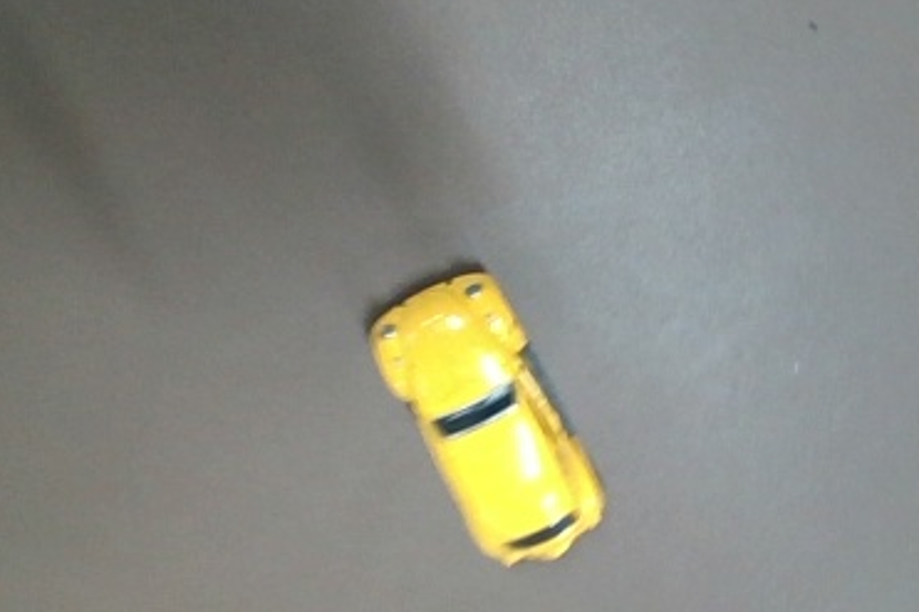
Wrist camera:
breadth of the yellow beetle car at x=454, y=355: 4 cm
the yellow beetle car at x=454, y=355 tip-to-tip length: 10 cm
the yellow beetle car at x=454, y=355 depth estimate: 30 cm
